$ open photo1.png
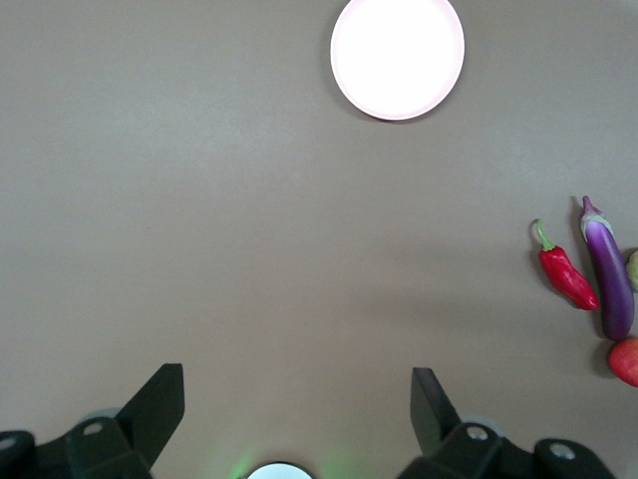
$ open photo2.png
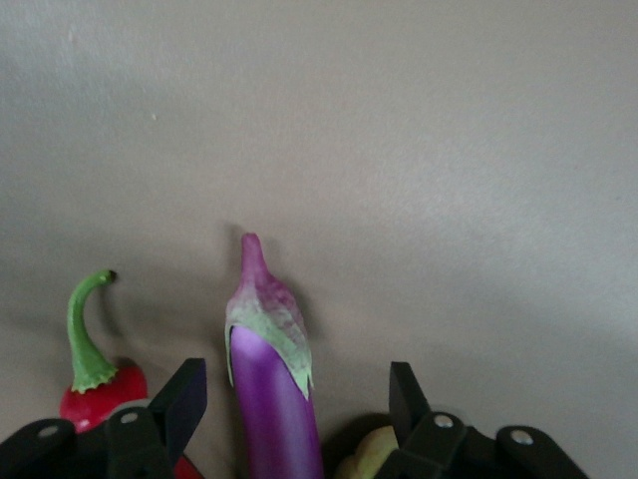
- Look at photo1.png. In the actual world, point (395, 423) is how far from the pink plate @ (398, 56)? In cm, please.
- 62.0 cm
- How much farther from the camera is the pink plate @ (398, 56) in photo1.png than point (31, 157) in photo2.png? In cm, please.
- 42.2 cm
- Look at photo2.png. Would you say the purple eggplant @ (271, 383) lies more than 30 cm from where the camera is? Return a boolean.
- false
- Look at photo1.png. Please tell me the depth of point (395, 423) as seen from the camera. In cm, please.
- 69.5 cm
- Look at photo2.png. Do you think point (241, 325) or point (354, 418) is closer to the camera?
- point (241, 325)
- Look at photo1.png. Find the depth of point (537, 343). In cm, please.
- 66.6 cm
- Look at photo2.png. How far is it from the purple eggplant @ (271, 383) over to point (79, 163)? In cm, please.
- 12.7 cm
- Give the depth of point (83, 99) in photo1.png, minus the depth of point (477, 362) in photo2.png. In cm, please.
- 40.1 cm
